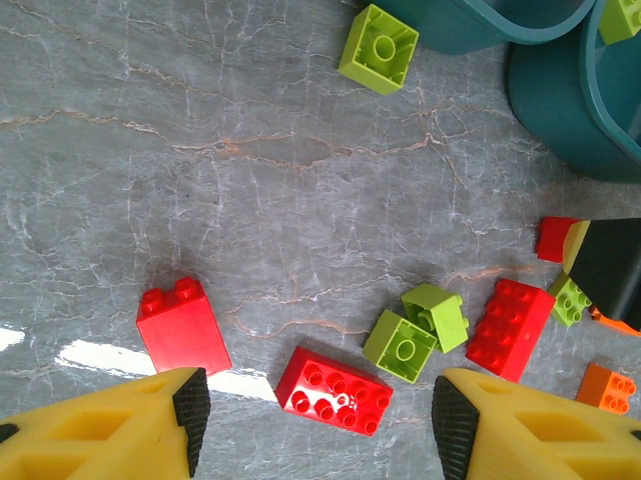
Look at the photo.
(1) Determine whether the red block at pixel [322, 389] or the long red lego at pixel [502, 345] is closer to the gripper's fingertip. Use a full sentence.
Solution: Checking the red block at pixel [322, 389] against the long red lego at pixel [502, 345], the one nearer my gripper is the red block.
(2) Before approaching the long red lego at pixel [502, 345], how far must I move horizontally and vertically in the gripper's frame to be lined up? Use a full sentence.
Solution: In the tool frame, pointing the fingers straight at the long red lego at pixel [502, 345] calls for a shift of 0.120 m right and 0.102 m down.
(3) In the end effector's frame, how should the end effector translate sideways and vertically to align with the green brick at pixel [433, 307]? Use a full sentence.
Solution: In the tool frame, pointing the fingers straight at the green brick at pixel [433, 307] calls for a shift of 0.065 m right and 0.061 m down.
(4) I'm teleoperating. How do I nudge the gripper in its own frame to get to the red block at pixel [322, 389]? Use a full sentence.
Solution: In the end effector's own frame, reaching the red block at pixel [322, 389] takes a move of 0.001 m right, 0.100 m down and 0.093 m forward.
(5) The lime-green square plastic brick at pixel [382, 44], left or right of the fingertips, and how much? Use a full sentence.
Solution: I need to move sideways to line up with the lime-green square plastic brick at pixel [382, 44], and the move is 0.032 m right.
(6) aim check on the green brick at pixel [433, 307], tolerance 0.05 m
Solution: No.
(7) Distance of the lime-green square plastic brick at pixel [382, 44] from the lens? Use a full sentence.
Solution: The estimated depth of the lime-green square plastic brick at pixel [382, 44] from the camera is 0.208 m.
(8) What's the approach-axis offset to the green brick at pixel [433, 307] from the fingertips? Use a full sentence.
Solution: Along the gripper's pointing direction, the green brick at pixel [433, 307] lies ahead of the fingertips by 0.119 m.
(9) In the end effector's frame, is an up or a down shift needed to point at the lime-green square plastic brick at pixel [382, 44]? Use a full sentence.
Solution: In the tool frame, pointing straight at the lime-green square plastic brick at pixel [382, 44] requires the gripper to move up.
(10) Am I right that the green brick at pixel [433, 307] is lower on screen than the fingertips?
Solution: No.
